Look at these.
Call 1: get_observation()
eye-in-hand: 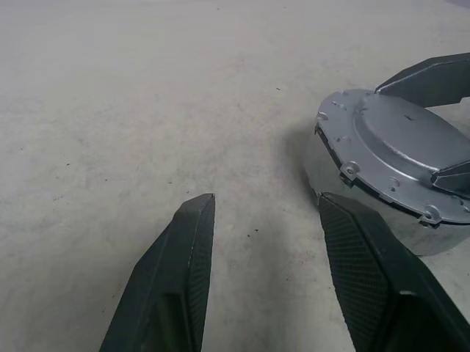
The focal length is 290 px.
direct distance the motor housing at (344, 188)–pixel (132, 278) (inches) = 3
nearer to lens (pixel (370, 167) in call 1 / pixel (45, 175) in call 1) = pixel (370, 167) in call 1
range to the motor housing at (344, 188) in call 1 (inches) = 5
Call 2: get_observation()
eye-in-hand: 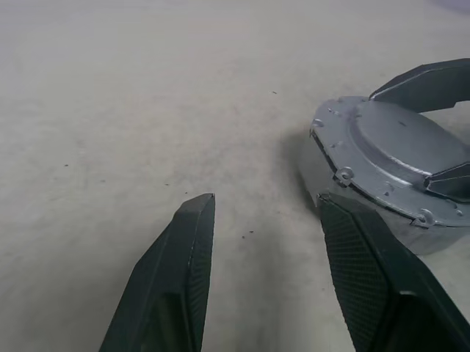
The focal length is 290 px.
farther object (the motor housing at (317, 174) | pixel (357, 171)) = motor housing at (317, 174)
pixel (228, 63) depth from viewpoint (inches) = 9
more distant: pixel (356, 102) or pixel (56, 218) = pixel (356, 102)
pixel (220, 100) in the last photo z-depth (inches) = 8
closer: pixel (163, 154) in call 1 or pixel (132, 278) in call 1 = pixel (132, 278) in call 1
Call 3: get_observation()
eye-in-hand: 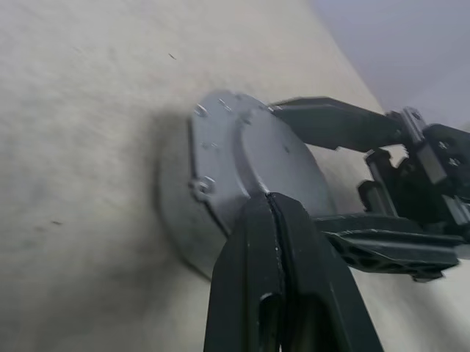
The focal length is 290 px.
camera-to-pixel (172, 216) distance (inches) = 5
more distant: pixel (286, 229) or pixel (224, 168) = pixel (224, 168)
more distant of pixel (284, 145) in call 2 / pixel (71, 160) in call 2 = pixel (284, 145) in call 2
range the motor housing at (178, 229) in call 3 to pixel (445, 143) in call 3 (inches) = 5
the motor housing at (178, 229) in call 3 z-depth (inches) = 5
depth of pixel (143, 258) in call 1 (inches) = 3
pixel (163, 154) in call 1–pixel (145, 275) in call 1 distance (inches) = 4
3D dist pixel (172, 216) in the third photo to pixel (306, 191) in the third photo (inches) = 2
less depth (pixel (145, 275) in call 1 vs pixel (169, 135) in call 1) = pixel (145, 275) in call 1
